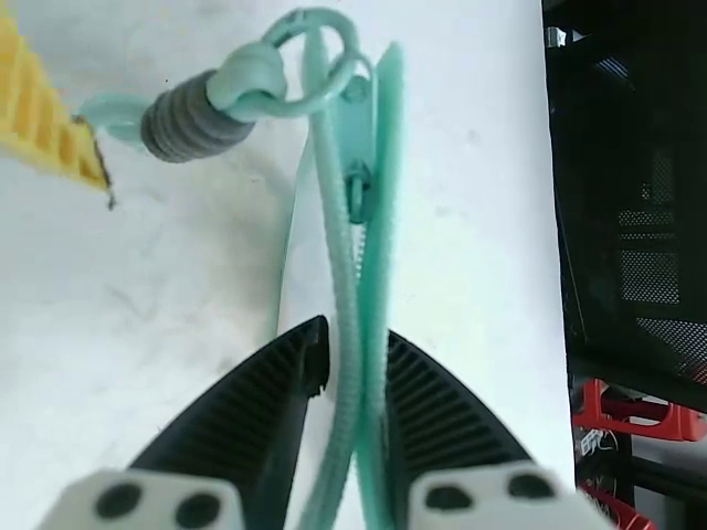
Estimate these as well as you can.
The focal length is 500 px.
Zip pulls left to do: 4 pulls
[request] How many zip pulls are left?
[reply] 4 pulls
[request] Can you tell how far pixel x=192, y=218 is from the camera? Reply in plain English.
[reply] The distance from the camera to pixel x=192, y=218 is 25.8 centimeters.
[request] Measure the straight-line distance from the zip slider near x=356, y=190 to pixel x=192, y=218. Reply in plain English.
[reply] The vector from the zip slider near x=356, y=190 to pixel x=192, y=218 has a length of 16.6 centimeters.
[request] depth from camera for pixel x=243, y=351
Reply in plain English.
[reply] By my estimate, pixel x=243, y=351 is 27.6 centimeters from the camera.
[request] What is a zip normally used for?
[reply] Opening and closing a pouch or bag
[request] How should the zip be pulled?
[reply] Gently, along its track
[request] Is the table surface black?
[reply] No, it's white
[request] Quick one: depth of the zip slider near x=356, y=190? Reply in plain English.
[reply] The zip slider near x=356, y=190 sits 11.8 centimeters from the camera.
